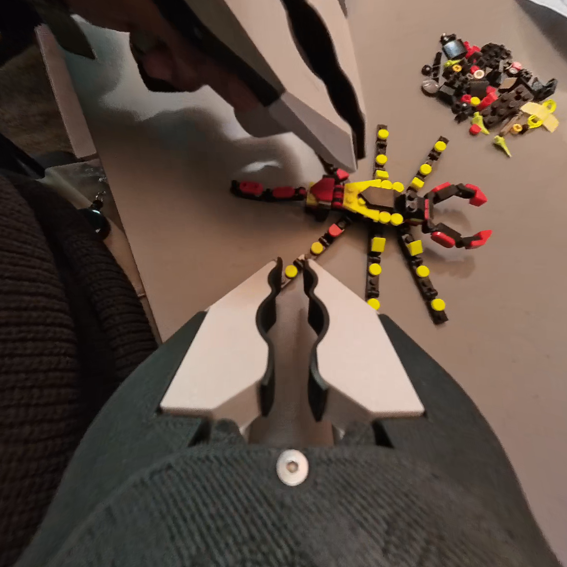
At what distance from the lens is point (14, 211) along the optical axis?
136 millimetres

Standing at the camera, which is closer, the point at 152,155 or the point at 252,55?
the point at 252,55

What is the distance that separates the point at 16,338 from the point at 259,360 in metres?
0.109

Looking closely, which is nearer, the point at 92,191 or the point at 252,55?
the point at 252,55

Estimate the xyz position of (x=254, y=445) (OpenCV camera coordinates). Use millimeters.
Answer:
(-16, 93, 152)

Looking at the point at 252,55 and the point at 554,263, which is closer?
the point at 252,55

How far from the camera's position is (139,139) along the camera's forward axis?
0.654 ft

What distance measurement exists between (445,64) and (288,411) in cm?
31.7

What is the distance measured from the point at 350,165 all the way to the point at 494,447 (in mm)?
143

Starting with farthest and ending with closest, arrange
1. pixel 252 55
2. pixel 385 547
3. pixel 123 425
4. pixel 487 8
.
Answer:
pixel 487 8 > pixel 252 55 > pixel 123 425 > pixel 385 547

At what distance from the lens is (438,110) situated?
22.3 centimetres

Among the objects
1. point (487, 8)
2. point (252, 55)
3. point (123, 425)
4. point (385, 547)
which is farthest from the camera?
point (487, 8)

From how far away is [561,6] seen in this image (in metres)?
0.244

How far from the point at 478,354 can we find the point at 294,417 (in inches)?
5.08

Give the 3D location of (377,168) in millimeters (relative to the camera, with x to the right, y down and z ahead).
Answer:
(72, -87, 198)

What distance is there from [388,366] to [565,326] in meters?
0.200

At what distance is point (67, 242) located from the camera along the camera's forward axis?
0.164 m

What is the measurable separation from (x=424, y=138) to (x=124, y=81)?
0.798 feet

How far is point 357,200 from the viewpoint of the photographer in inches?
6.86

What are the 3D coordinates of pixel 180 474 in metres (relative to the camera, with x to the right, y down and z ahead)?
(-0.019, 0.035, 0.049)

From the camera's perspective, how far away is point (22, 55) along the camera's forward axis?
43.29 inches

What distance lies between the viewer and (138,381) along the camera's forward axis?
7.2 cm

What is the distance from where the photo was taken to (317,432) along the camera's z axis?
0.507 ft
